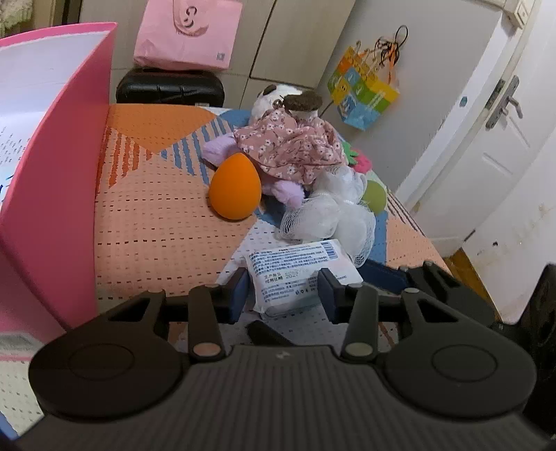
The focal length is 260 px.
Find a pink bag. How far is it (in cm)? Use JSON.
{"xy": [187, 31], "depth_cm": 61.2}
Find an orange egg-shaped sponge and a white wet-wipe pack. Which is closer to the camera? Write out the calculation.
Orange egg-shaped sponge: at (234, 187), depth ≈ 18.2 cm
White wet-wipe pack: at (298, 273), depth ≈ 15.1 cm
Depths: 15.1 < 18.2
Answer: white wet-wipe pack
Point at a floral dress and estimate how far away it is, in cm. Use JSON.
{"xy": [288, 146], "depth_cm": 18.8}
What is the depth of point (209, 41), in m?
0.66
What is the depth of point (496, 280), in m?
1.12
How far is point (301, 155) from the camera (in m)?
0.18
